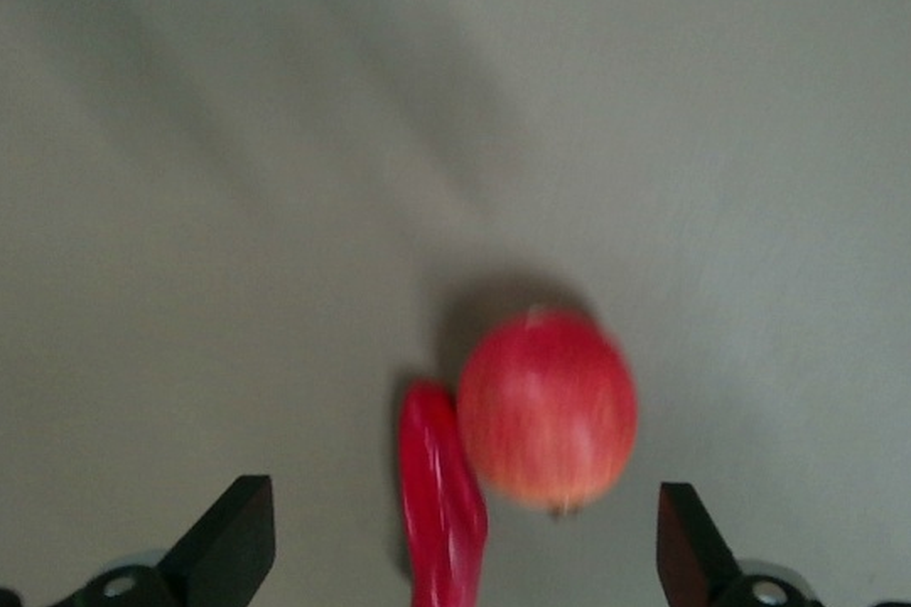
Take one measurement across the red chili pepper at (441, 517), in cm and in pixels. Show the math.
Actual size ≈ 4.0 cm
Edge pixels: (405, 518), (486, 517)
Size in pixels = √((486 - 405)² + (518 - 517)²) = 81 px
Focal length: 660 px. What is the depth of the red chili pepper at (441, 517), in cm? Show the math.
Depth = focal length · actual size / size in pixels = 660 · 4.0 / 81 = 32.6 cm
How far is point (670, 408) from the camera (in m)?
0.31
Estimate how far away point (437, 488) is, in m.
0.30
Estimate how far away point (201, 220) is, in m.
0.28
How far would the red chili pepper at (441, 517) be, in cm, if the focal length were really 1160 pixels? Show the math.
Depth = focal length · actual size / size in pixels = 1160 · 4.0 / 81 = 57.3 cm
